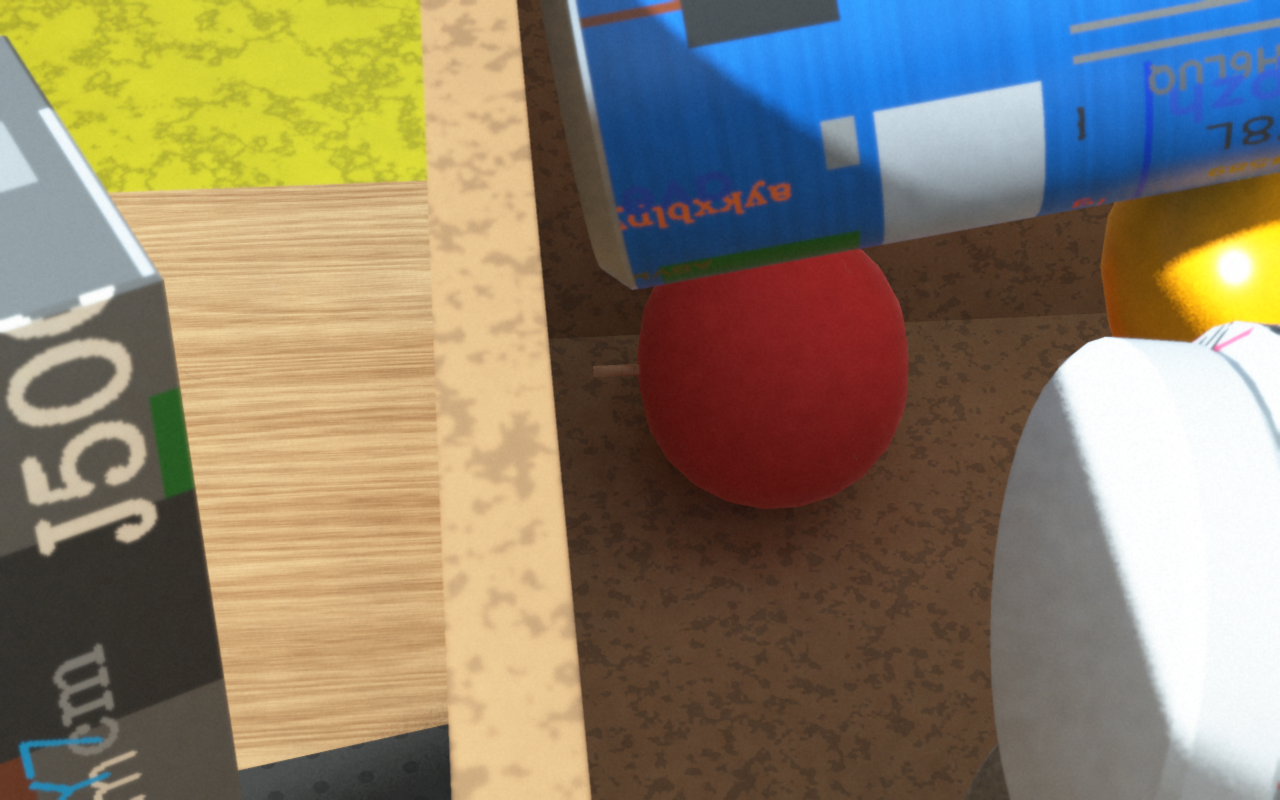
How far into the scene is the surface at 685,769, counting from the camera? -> ~19.3 inches
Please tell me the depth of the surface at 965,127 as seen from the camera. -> ~13.2 inches
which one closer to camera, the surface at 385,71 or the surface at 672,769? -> the surface at 672,769
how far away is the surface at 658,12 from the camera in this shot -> ~12.9 inches
